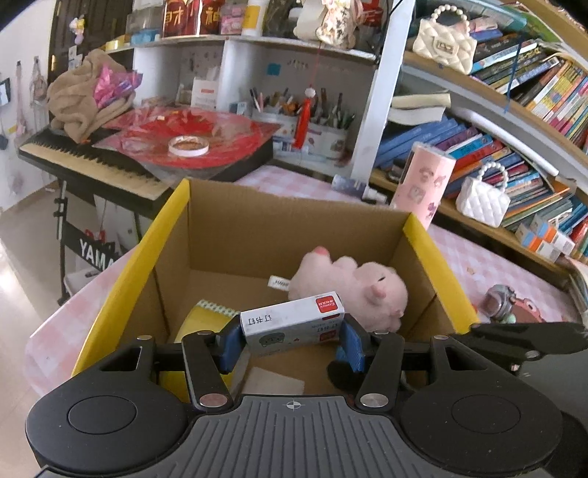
**From the viewpoint of this shot, is point (383,100) under 0.2 m away?**
No.

**If you stretched a string from point (116,374) straight to point (354,256), how long would it be? Reply in plain English.**
0.263 m or so.

**At what distance from the camera does point (200,83) appear? Reply in plain English.**
0.663 m from the camera.

**Depth-wise, point (182,455) or point (354,256): which comes first? Reply in plain English.**
Point (182,455) is closer to the camera.

**Is point (116,374) at a shallower depth than point (176,319)?**
Yes.

**From point (383,100), how far is point (217,40)? Reply in plain English.**
I get 0.502 m.

**Let me know the depth of point (217,40). Reply in plain English.**
Its depth is about 0.573 m.

**How far is point (182,455) located from point (200,83)? Reply in plain English.**
Approximately 0.866 m.

